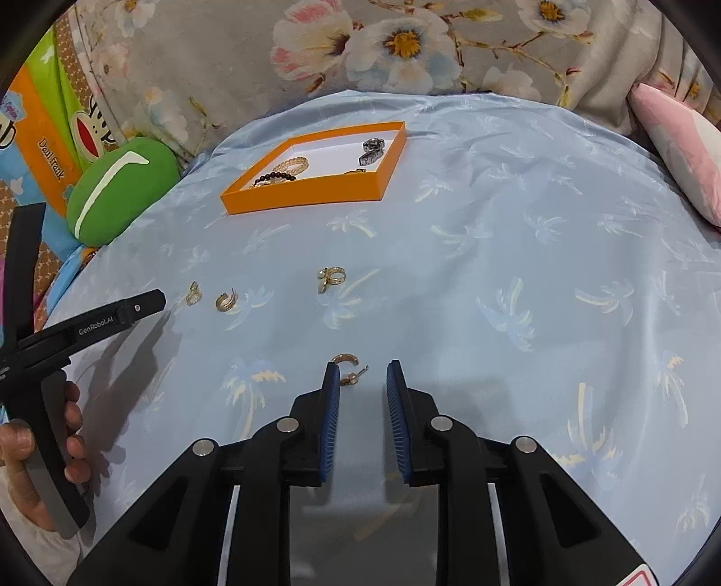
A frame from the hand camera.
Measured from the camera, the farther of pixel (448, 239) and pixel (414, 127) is pixel (414, 127).
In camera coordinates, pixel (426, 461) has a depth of 66 mm.
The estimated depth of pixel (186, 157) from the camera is 575 mm.
